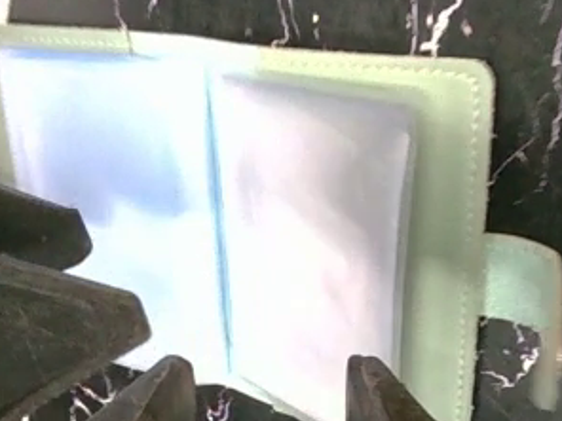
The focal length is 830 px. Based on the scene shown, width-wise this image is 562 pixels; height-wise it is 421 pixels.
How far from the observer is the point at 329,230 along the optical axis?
8.17 inches

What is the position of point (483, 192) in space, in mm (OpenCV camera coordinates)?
(46, -4, 185)

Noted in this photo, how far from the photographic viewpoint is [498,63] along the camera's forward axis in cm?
18.2

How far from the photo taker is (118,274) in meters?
0.255

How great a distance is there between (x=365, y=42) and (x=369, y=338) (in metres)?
0.074

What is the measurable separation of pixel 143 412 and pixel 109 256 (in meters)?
0.149

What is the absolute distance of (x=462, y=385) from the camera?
20.3 centimetres

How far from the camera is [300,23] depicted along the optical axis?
202 millimetres

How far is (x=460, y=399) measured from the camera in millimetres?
204

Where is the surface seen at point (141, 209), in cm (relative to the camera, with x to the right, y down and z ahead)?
(-4.0, 0.0, 24.2)

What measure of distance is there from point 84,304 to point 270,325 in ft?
0.221

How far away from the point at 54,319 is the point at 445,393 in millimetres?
98

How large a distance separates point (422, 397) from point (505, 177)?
0.061 metres

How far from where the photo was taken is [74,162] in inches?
9.91

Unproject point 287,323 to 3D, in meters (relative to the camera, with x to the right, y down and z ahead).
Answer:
(0.002, 0.031, 0.224)

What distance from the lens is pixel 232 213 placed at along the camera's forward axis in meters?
0.223

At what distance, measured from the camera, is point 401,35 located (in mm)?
191
